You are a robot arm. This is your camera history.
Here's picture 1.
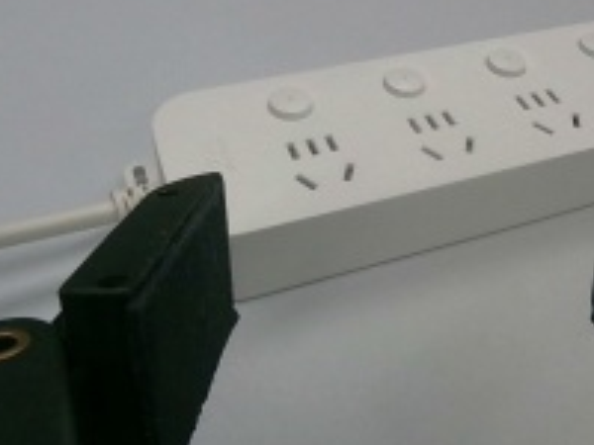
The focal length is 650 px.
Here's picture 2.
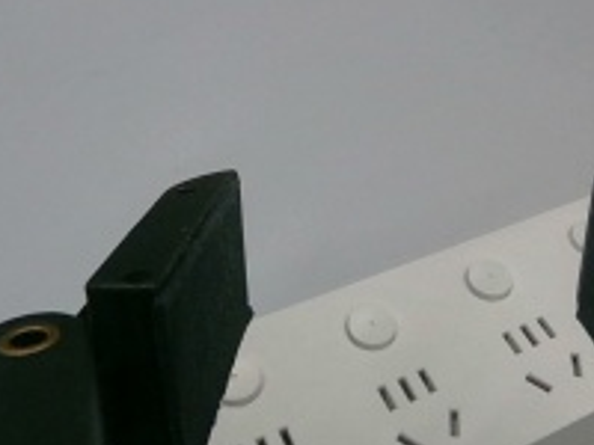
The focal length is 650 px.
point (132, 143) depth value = 12 in.
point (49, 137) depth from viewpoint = 12 in.
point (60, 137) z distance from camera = 12 in.
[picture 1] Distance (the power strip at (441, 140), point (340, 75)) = 2 in.
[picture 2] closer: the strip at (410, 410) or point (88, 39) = The strip at (410, 410).
